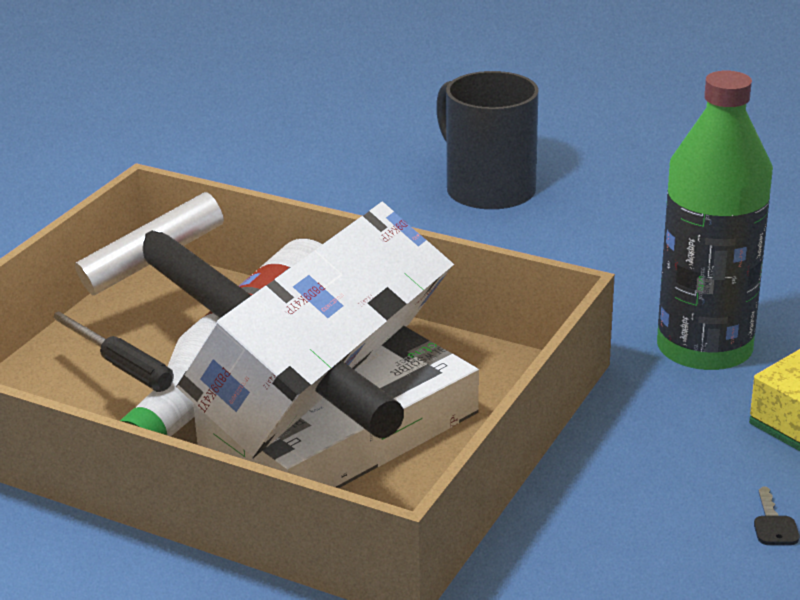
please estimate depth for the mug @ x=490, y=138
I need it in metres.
1.354 m

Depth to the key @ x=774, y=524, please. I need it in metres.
1.025 m

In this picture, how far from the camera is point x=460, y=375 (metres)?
1.106 m

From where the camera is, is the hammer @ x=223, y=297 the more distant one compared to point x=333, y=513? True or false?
true

